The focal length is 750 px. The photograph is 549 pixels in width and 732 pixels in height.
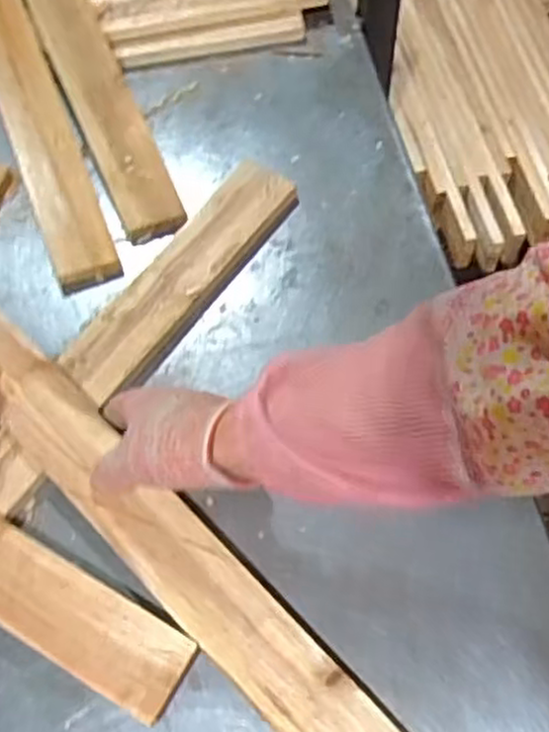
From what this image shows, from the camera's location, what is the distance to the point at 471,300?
0.369m

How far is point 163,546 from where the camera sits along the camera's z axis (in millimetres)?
532

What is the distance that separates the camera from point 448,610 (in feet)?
1.737

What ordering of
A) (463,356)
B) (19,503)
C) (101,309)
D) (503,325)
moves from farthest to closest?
(101,309), (19,503), (463,356), (503,325)

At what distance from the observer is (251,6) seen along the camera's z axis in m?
0.794

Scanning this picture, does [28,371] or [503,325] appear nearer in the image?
[503,325]

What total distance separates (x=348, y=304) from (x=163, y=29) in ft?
1.234

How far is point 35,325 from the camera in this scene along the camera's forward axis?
64.9cm

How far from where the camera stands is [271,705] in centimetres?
48.4

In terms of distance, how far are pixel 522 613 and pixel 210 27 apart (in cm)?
64.4

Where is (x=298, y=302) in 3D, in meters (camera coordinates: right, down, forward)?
(0.021, -0.056, 0.652)

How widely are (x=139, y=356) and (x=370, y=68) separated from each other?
401 mm

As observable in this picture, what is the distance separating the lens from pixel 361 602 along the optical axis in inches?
21.06

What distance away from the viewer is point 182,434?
48.0 centimetres

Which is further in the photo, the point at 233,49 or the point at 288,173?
the point at 233,49

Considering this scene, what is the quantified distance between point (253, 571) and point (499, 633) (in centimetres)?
17.7

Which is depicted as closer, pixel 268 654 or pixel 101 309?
pixel 268 654

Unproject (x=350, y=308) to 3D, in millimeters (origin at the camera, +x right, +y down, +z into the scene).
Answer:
(66, -50, 646)

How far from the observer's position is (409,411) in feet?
1.224

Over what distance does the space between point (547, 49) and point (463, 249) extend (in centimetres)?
33.5

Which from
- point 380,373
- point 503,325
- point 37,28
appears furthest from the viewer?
point 37,28

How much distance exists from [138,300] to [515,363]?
1.293 feet

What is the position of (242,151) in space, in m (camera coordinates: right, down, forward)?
(-0.031, -0.209, 0.734)
